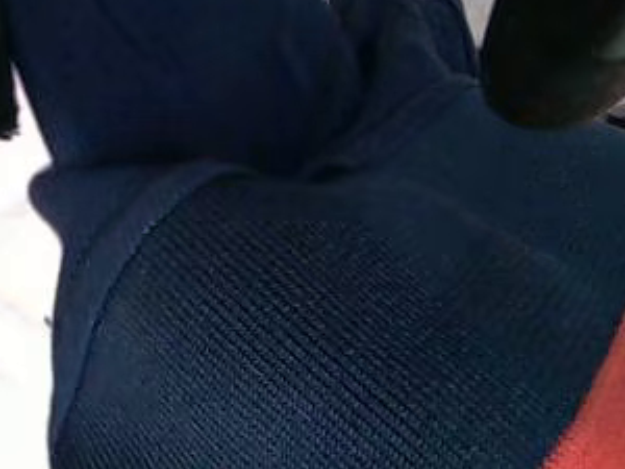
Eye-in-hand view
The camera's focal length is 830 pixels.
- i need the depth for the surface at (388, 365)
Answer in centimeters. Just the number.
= 9.3
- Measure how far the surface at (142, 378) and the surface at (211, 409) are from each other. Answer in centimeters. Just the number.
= 1.0
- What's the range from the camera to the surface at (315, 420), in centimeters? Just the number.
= 9.0
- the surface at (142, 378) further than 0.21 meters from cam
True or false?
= False.
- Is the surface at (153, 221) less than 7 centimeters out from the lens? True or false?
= False.
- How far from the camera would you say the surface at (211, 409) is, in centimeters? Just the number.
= 9.2
